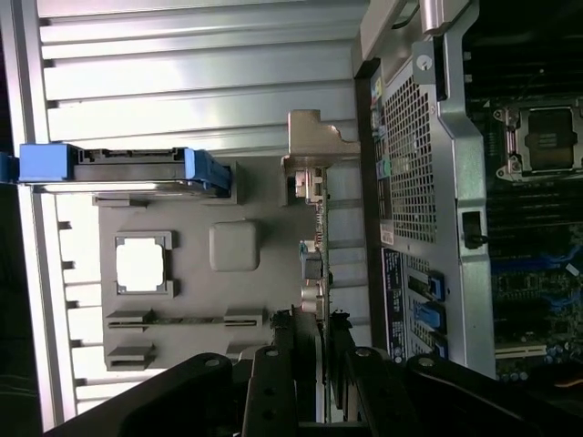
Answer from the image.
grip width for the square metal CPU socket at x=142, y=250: 2 in
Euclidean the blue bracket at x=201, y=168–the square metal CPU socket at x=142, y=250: 7 in
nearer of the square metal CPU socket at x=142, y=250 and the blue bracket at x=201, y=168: the blue bracket
